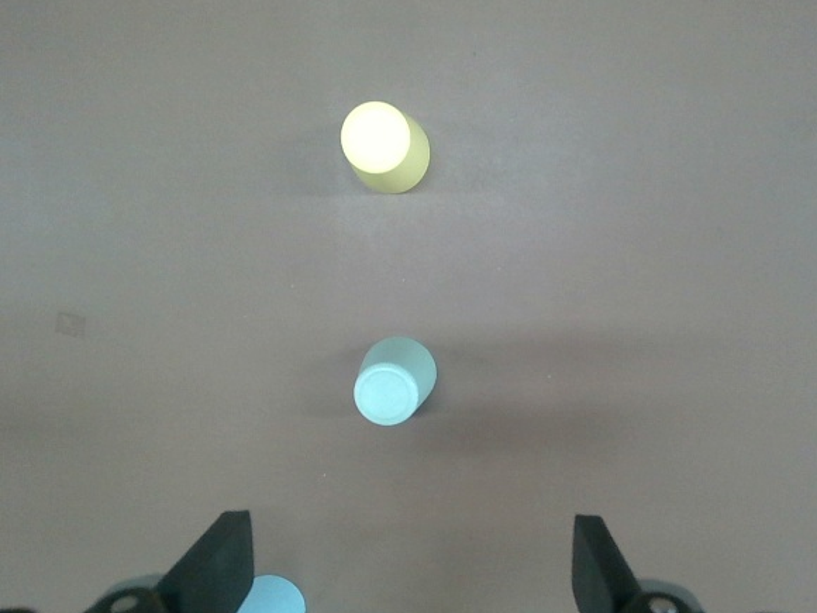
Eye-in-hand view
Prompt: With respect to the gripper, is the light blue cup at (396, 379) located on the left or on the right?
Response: The answer is left.

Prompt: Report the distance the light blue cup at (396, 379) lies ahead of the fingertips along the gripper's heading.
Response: Approx. 0.306 m.

